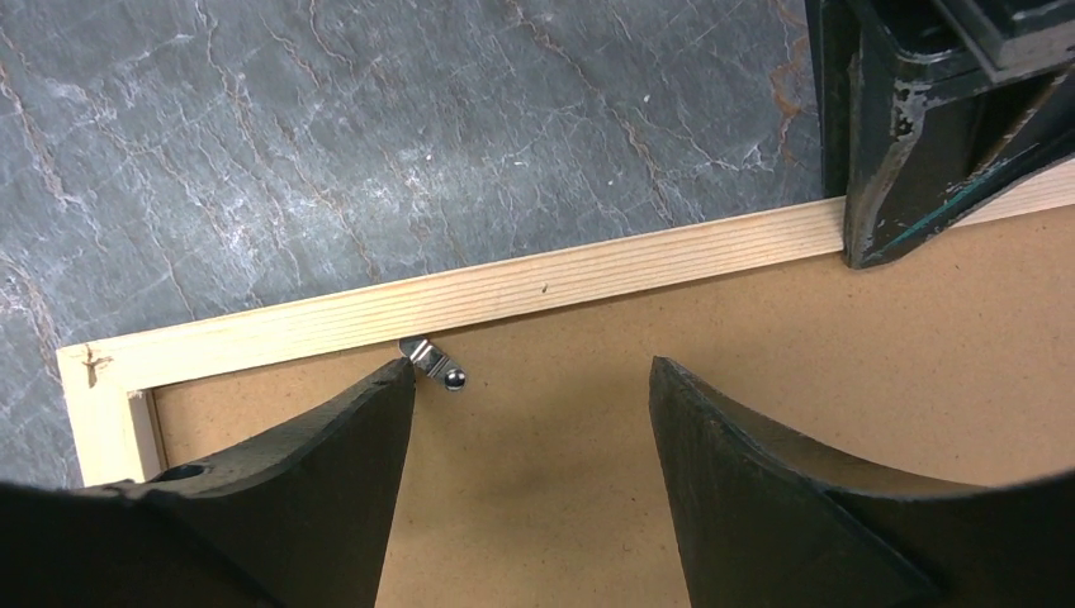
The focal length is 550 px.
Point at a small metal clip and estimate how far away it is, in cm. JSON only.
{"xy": [424, 354], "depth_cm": 15.8}
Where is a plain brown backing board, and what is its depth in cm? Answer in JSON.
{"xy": [905, 357], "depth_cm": 16.6}
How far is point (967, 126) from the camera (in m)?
0.107
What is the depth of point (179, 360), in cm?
15.1
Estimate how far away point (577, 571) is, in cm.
16.5
